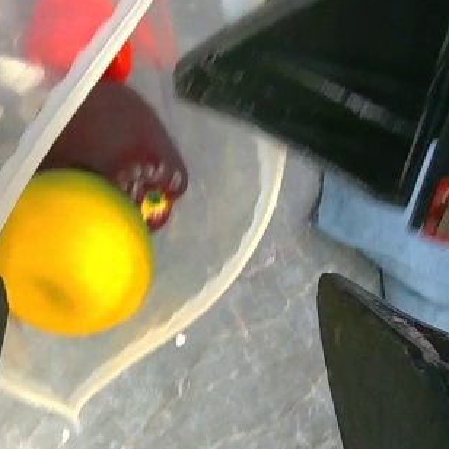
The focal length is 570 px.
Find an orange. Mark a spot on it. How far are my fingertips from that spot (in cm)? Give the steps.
Where the fingertips would meet: pixel (158, 287), depth ≈ 14.9 cm
Orange: pixel (73, 250), depth ≈ 22.7 cm
Ahead = object depth − fingertip depth = 22.7 − 14.9 = 7.8 cm
Right of the fingertips ≈ -3.5 cm
Down from the fingertips ≈ -0.5 cm
Distance = √(ahead² + right² + down²) = √(7.8² + (-3.5)² + (-0.5)²) = 8.6 cm
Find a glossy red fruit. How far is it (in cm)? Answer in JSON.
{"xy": [115, 137], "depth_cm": 27.0}
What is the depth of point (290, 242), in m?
0.455
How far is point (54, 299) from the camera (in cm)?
23.6
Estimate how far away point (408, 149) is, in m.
0.140
